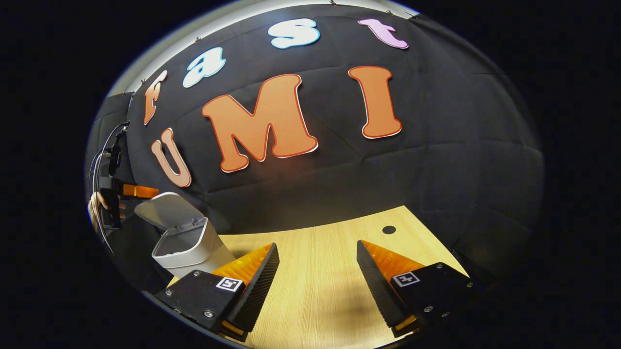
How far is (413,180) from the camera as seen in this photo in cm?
58.0

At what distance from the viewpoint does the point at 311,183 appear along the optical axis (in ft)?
1.89

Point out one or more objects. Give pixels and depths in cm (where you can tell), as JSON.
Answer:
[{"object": "light wooden table", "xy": [330, 295], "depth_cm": 33.7}, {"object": "white desktop bin", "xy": [194, 247], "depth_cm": 25.1}, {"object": "cable", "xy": [98, 161]}]

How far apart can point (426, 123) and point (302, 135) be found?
50.4cm

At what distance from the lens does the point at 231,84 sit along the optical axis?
39.4 cm

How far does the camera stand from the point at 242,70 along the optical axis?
37.2 cm

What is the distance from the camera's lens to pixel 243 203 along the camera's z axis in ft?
2.00

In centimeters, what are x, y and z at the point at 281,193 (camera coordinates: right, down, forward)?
(-11.6, 6.2, 59.1)

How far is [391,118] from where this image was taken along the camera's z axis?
0.46 meters

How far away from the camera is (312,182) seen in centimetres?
57.3

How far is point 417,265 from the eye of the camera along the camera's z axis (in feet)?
0.25

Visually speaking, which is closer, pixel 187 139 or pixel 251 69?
pixel 251 69

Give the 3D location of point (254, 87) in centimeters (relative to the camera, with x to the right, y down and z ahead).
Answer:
(-18.7, -34.1, 40.7)

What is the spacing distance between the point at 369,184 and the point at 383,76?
474 millimetres

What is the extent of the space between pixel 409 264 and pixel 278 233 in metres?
0.70

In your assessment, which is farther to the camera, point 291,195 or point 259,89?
point 291,195

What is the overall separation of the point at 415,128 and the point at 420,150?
11.0cm

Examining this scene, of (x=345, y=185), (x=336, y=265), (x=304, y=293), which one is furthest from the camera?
(x=345, y=185)
